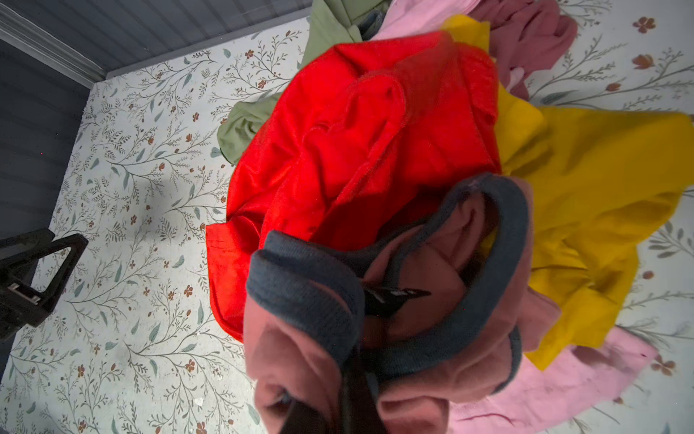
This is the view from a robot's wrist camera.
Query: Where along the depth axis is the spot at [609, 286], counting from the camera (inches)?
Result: That's 7.9 in.
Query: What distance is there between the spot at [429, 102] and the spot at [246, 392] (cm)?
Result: Roughly 35.7 cm in a straight line.
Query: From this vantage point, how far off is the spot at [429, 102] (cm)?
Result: Around 13.5 cm.
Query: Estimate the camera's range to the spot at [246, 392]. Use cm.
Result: The spot at [246, 392] sits about 30.6 cm away.
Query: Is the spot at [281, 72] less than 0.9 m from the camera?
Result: Yes
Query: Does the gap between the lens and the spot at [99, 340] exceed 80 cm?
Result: No
